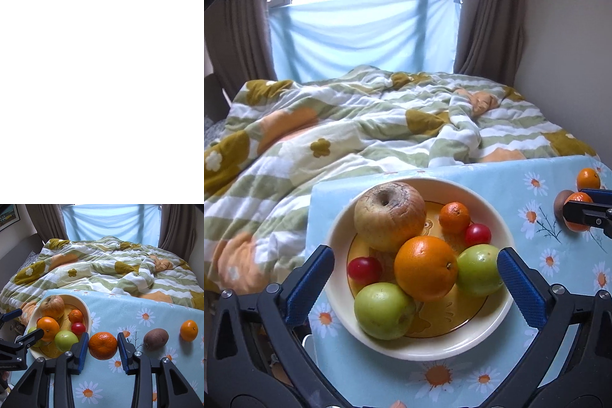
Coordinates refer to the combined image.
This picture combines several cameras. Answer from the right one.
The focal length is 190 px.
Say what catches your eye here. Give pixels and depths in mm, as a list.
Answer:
- bowl (471, 337): 138 mm

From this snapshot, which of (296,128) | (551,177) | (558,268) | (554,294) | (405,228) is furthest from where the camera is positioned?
(296,128)

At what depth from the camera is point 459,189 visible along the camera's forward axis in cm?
22.6

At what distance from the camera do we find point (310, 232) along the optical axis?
0.227m

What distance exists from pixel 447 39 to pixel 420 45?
0.216 metres

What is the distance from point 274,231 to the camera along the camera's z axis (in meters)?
0.396

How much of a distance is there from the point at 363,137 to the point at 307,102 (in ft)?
0.920

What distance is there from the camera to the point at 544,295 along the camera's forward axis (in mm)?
60

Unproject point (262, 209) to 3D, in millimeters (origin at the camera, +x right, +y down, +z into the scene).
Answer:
(-427, 25, 451)

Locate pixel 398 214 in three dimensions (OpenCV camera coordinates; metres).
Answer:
(-0.008, 0.009, 0.165)

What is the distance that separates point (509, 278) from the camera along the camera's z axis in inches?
3.62

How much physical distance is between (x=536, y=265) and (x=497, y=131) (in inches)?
25.03

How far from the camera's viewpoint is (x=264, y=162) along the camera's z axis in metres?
0.473

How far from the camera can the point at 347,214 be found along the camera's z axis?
0.674ft

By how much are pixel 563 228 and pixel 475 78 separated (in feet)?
3.868

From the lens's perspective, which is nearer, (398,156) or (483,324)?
(483,324)

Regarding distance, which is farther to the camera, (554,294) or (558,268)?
(558,268)

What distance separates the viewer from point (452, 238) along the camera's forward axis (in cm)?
21.9
